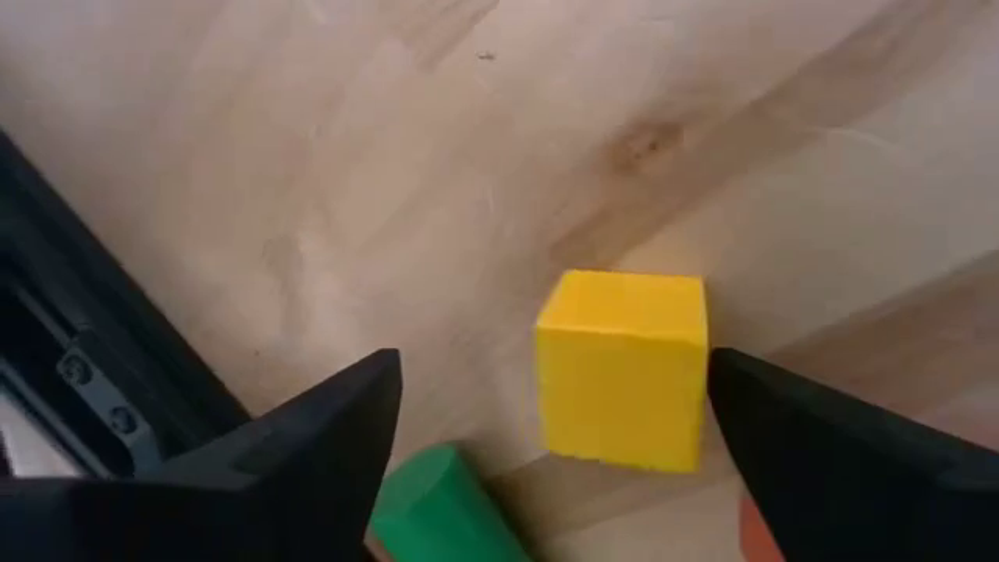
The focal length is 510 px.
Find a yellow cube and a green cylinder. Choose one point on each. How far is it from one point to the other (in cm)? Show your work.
Yellow cube: at (620, 367), depth ≈ 8.9 cm
Green cylinder: at (445, 503), depth ≈ 12.8 cm
Difference across the image ≈ 5.4 cm
Depth difference = 12.8 - 8.9 = 3.9 cm
Distance = √(difference across the image² + depth difference²) = √(5.4² + 3.9²) = 6.7 cm
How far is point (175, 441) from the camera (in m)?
0.156
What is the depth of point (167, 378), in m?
0.162
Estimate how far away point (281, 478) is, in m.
0.061
